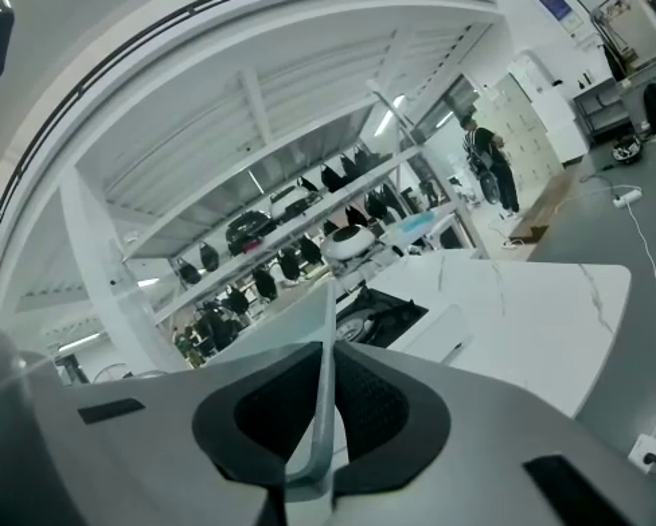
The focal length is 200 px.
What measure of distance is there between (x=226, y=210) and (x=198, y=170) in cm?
134.3

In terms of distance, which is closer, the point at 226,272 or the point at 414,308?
the point at 414,308

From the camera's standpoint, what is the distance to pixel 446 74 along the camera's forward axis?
2611 millimetres

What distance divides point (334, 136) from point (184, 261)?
5.145ft

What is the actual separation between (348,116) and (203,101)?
1.393m

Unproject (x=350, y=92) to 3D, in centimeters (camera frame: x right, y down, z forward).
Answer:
(31.7, -249.7, 237.6)

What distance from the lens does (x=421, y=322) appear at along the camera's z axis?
0.266 meters

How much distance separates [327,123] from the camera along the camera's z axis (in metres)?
1.027

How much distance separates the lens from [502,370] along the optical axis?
0.191 m

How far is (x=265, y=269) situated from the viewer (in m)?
1.628

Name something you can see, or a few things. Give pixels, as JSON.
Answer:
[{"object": "thin rim wall", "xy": [323, 353]}]

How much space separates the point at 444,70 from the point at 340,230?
4.334 meters

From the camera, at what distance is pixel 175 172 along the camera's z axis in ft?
6.261

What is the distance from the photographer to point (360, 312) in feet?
1.325

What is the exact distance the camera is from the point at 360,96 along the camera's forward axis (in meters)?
2.593

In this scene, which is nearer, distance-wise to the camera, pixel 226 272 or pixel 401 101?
pixel 226 272

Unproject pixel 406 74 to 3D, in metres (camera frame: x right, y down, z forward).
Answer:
(1.366, -3.234, 2.520)

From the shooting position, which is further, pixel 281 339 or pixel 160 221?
pixel 160 221
